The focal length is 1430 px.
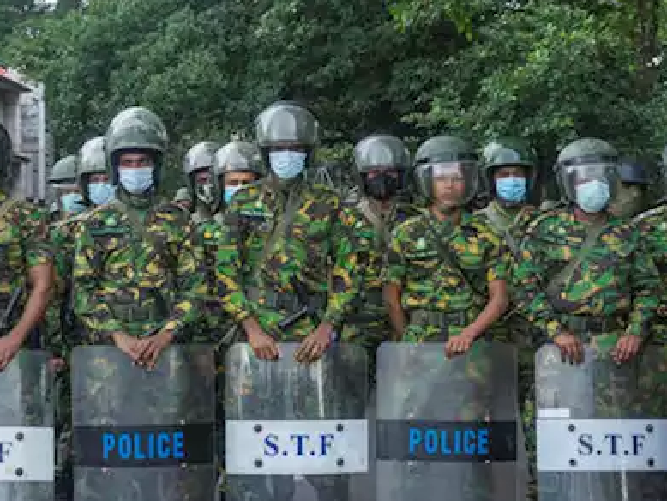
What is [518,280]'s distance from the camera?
23.5 ft

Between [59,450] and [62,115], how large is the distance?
25.1 metres

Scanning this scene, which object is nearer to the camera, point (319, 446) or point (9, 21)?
point (319, 446)

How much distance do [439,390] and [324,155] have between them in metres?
14.2

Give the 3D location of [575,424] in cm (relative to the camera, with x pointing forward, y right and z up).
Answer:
(645, 107, -78)

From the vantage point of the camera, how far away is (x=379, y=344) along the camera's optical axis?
7018 millimetres

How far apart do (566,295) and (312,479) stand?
163 centimetres

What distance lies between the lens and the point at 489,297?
7.01 m

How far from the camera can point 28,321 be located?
20.3 feet

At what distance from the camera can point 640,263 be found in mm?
7074

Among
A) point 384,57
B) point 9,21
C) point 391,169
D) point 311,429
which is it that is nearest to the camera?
point 311,429

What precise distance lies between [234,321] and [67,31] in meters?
28.2

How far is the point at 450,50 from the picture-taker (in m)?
22.5

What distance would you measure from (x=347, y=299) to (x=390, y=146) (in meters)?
1.55

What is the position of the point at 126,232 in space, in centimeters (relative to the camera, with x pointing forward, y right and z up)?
(666, -98, 8)

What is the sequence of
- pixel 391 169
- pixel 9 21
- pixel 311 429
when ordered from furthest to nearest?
pixel 9 21
pixel 391 169
pixel 311 429

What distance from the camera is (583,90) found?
741 inches

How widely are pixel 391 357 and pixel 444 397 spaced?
294 millimetres

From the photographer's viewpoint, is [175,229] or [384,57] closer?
[175,229]

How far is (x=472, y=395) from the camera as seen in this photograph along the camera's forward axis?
6459mm

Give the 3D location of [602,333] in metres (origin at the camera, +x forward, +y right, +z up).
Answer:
(7.07, 1.30, -0.41)

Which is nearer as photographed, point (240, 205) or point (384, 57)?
point (240, 205)

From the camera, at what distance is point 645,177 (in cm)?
899
